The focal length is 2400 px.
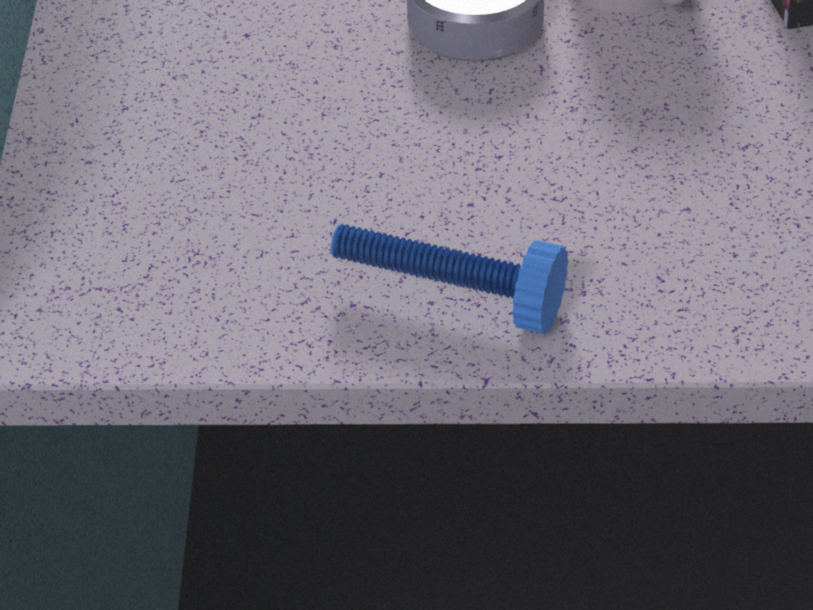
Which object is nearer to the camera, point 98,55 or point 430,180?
point 430,180

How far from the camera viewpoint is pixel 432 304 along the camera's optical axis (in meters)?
1.308

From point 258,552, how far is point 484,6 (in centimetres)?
97.8

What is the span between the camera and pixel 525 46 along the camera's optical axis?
58.13 inches

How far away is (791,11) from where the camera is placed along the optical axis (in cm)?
148.2

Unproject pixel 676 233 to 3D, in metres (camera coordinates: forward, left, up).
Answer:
(1.349, -0.152, 0.040)

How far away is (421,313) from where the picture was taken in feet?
4.275

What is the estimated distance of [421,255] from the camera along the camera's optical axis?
129.2cm

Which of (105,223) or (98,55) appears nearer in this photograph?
(105,223)

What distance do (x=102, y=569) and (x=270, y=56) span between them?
1.612ft

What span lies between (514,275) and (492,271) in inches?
0.47

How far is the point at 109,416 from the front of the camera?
1.279 m

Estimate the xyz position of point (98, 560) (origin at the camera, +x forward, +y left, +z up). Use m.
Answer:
(1.779, 0.228, -0.189)

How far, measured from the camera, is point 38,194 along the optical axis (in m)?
1.385

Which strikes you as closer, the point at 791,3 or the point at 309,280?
the point at 309,280

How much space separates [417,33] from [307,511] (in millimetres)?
958

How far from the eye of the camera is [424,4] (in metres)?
1.462
